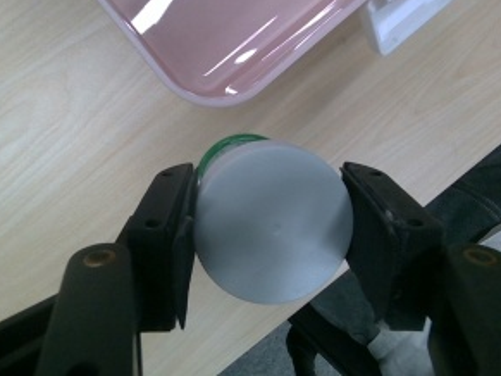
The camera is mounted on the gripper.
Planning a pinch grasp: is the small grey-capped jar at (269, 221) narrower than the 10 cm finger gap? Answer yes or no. Yes
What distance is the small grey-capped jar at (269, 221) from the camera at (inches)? Approx. 3.6 in
